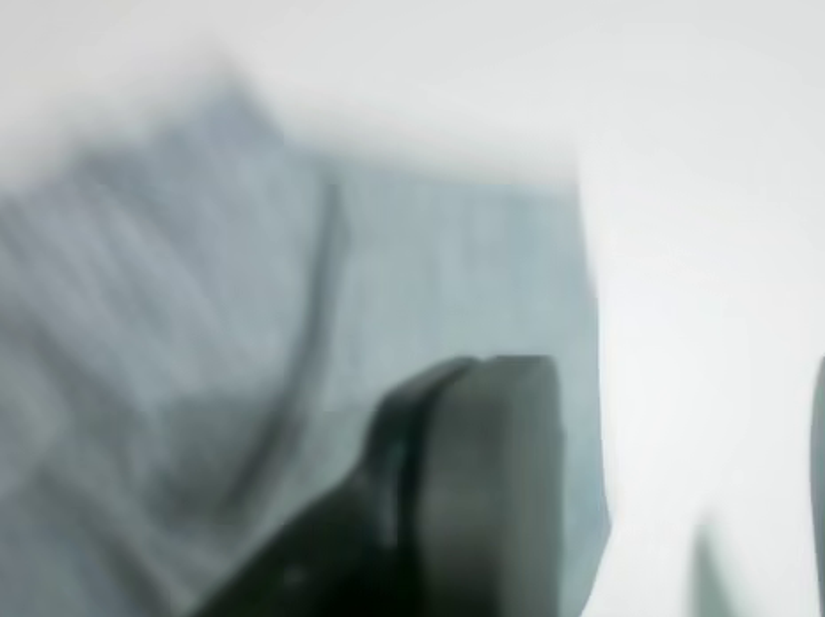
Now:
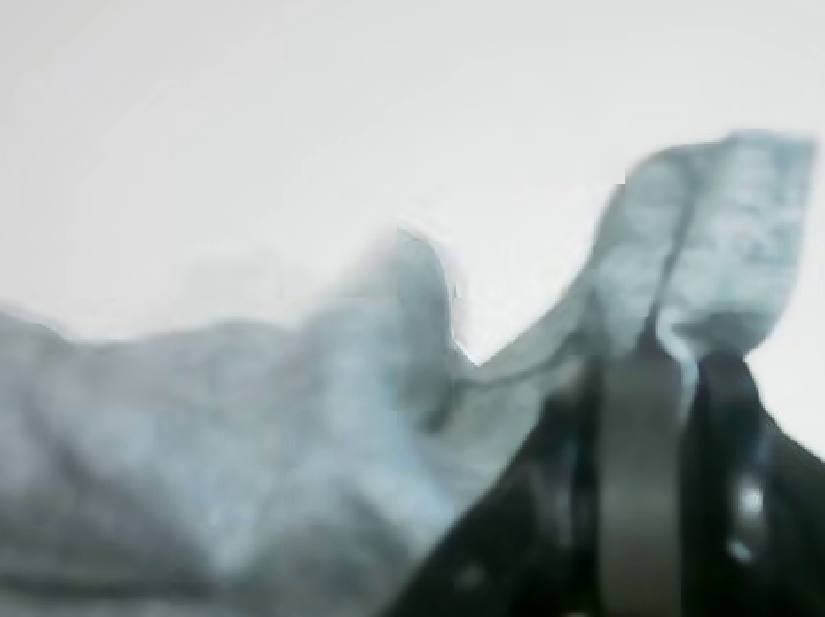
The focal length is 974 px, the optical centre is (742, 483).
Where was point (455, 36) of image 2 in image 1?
out of view
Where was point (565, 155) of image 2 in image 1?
out of view
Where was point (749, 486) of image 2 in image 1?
on the gripper
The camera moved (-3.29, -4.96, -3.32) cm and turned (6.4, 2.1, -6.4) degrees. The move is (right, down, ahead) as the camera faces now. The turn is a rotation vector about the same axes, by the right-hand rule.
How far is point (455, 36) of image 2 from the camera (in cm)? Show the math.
Match in image 1: out of view, so can't triangulate
Estimated depth ≈ 22.8 cm
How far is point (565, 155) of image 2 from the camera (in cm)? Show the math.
Match in image 1: out of view, so can't triangulate
Estimated depth ≈ 23.2 cm
